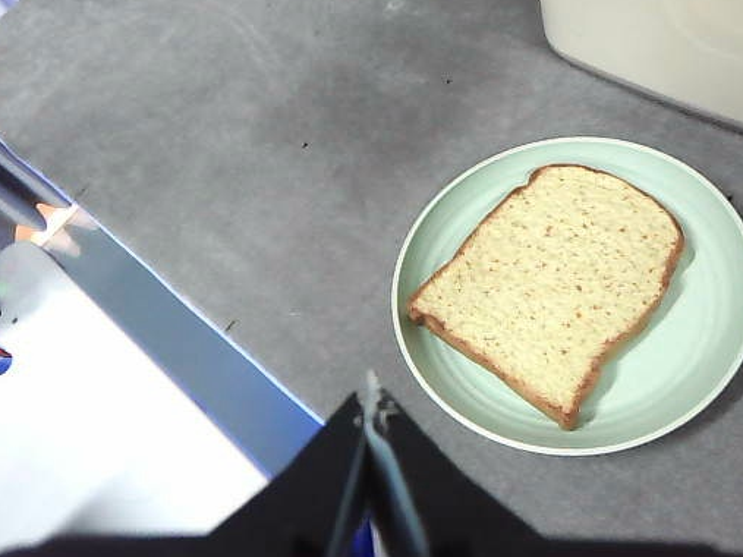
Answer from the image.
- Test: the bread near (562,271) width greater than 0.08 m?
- Yep.
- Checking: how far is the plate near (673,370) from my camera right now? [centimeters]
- 35.4 cm.
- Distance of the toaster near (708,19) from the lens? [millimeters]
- 342 mm.
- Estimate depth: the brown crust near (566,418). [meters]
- Roughly 0.346 m from the viewpoint.
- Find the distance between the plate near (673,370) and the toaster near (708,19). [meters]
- My estimate is 0.183 m.
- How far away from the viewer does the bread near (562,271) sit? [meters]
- The depth is 0.380 m.
